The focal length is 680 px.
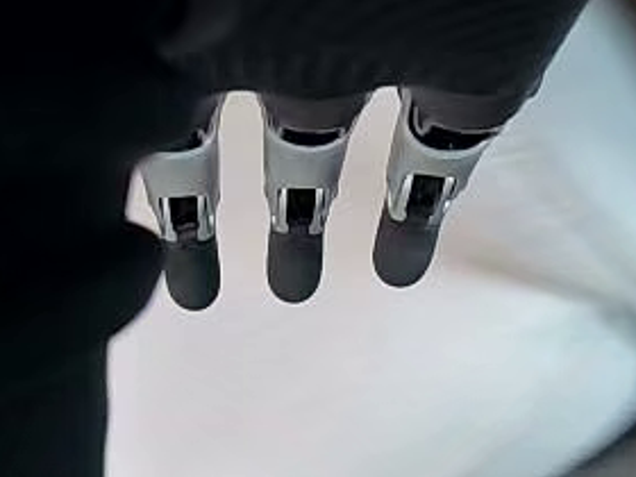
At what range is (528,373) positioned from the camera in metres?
0.378

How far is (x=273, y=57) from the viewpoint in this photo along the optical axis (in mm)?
71

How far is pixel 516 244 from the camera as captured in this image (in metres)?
0.317

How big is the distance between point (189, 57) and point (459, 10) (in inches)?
1.09

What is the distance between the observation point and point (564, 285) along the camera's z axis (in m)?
0.337

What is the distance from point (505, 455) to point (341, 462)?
0.327ft

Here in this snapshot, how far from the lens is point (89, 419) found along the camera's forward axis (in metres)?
0.059

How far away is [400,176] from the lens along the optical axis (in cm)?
14.3

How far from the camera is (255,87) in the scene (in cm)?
7.6

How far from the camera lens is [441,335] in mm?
368

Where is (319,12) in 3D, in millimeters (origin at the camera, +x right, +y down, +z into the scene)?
(0, -21, 67)

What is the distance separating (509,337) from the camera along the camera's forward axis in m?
0.369

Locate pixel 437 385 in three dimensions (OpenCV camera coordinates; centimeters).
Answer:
(6.5, 8.0, 37.2)

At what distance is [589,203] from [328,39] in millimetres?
304

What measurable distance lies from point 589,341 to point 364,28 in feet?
1.157

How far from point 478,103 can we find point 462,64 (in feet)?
0.057

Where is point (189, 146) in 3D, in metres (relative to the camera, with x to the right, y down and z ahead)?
(-0.021, -0.015, 0.112)
